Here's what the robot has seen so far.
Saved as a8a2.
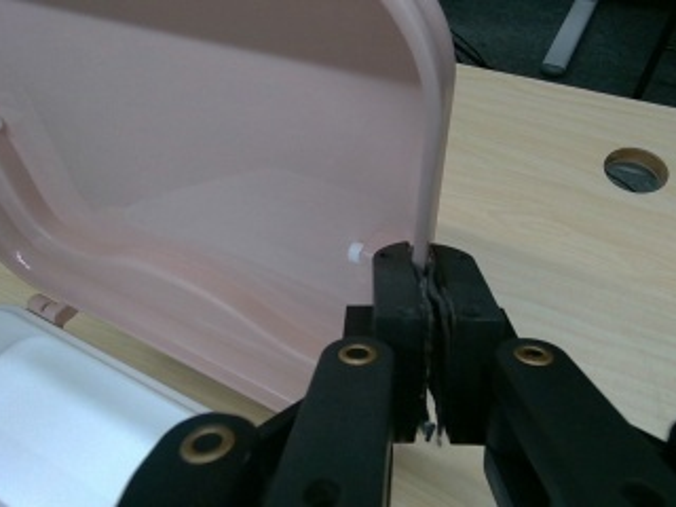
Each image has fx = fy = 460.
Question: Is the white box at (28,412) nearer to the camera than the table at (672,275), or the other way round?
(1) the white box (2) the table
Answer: 1

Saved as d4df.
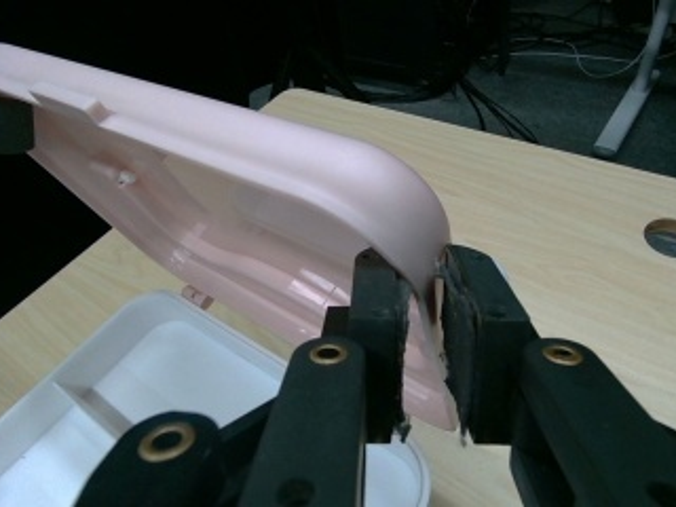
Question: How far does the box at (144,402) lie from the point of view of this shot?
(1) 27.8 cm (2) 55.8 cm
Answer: 1

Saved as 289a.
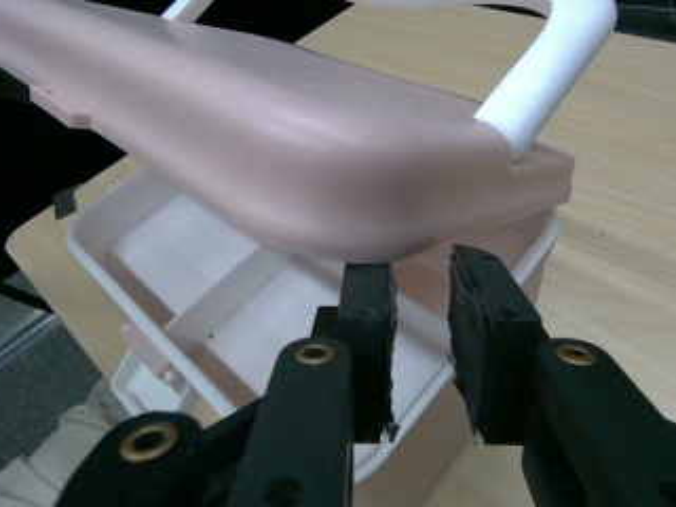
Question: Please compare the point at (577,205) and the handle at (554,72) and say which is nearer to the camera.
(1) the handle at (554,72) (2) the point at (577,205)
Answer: 1

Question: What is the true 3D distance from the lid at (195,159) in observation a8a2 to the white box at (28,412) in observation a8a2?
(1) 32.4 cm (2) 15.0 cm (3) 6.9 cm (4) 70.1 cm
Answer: 2

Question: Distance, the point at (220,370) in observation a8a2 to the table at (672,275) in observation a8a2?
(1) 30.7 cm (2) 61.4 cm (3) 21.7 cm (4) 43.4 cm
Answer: 1

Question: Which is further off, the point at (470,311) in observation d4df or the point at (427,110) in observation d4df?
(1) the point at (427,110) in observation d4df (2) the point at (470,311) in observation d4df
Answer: 1

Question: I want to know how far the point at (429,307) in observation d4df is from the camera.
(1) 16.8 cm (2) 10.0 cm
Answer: 2

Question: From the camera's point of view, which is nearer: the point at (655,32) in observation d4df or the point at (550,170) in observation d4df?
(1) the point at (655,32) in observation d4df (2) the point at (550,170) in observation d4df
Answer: 2

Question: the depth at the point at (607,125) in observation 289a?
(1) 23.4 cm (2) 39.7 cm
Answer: 2

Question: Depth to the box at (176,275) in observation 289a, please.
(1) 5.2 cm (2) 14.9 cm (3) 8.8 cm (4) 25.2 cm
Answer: 4

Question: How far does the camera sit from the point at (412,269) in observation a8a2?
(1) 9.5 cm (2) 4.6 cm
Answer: 1

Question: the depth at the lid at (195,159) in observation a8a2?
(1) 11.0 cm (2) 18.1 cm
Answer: 2

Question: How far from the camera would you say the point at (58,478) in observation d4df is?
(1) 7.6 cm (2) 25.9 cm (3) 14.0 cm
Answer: 2

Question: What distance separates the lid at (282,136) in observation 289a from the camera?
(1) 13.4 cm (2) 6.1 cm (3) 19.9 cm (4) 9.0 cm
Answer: 4

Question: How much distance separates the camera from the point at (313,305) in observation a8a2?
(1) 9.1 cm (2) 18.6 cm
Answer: 2

